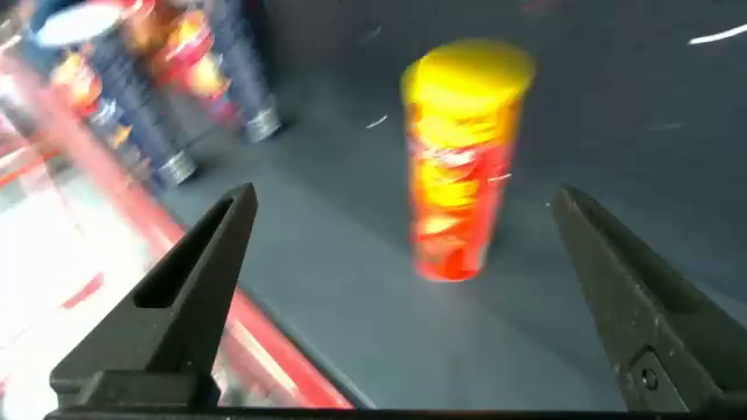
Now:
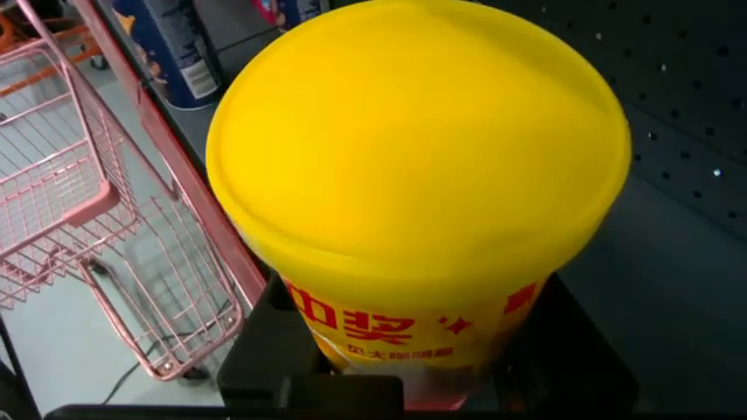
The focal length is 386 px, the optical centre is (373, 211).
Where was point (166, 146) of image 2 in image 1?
[153, 222]
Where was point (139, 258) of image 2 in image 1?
hidden
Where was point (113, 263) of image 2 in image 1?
hidden
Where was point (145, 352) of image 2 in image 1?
out of view
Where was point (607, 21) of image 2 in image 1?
hidden
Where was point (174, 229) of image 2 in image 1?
hidden
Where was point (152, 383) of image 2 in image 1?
out of view
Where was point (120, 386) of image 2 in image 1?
out of view
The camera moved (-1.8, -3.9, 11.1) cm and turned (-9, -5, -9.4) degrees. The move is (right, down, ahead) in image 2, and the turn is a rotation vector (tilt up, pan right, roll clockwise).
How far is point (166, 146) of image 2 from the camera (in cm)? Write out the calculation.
In image 1: (153, 222)
Lens distortion: small
Without the rotation = (153, 222) rotated by (9, 5, 9.4) degrees = (199, 130)
Disparity in x = 199 − 166 = 33 px
Pixels from centre = 199 − 373 = -174 px
Depth = (focal length × move right − pixels from centre × move ahead) ÷ disparity = (386 × (-1.8) − (-174) × 11.1) ÷ 33 = (-694.8 − (-1931.4)) ÷ 33 = 1236.6 ÷ 33 = 37.5 cm
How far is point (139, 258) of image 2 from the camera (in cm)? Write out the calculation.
In image 1: hidden, so can't triangulate
Depth by eye ≈ 130.9 cm
